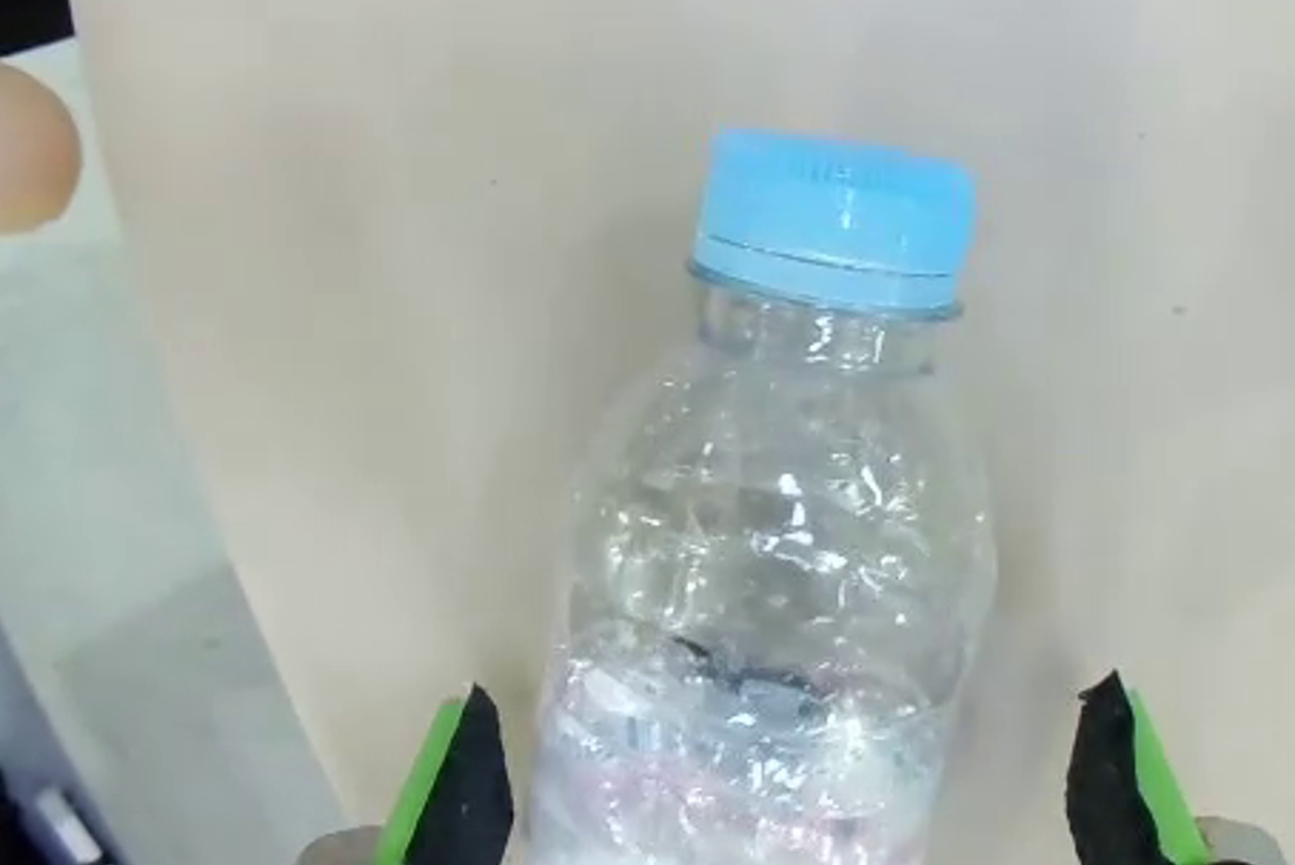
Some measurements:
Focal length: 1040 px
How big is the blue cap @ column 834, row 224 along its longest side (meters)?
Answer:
About 0.029 meters, I think.
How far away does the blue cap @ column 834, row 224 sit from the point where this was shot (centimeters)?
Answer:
The blue cap @ column 834, row 224 sits about 10.4 centimeters away.
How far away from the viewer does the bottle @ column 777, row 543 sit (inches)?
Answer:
Approximately 4.5 inches.
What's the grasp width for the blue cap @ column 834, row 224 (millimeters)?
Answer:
17 millimeters
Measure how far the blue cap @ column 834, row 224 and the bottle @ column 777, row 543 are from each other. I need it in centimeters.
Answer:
I get 3.5 centimeters.
